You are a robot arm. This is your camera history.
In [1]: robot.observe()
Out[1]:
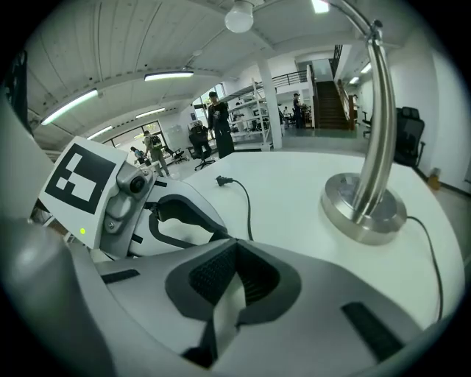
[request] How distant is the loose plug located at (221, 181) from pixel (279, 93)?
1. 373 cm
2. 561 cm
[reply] 2.
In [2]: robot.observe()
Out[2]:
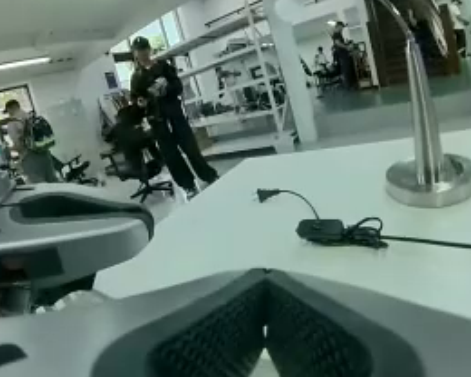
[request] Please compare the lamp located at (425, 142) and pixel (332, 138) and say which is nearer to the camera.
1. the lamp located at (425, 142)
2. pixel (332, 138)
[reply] 1.
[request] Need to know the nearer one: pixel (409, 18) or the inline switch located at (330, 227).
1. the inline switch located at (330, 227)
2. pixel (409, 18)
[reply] 1.
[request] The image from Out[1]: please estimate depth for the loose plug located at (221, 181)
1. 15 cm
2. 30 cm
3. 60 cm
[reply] 2.
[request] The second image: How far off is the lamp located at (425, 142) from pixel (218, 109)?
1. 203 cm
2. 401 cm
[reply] 2.
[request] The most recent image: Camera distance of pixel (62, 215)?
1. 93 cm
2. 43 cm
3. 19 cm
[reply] 3.
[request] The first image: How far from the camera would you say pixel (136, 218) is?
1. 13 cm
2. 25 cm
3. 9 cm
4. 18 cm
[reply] 3.
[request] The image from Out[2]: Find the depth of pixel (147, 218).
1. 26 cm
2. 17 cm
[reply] 2.
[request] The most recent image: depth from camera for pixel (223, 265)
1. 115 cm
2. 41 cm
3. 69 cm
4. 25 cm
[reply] 2.
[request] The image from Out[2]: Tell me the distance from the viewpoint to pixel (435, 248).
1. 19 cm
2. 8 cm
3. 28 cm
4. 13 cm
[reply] 3.
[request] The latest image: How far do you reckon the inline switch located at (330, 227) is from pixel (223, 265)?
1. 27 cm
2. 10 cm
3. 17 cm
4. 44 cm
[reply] 3.
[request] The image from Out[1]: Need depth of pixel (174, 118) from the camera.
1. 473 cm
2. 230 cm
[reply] 1.
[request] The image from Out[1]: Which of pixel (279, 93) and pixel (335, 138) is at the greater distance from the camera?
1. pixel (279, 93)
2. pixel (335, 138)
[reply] 1.
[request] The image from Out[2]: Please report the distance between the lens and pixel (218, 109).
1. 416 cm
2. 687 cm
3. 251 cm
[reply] 1.
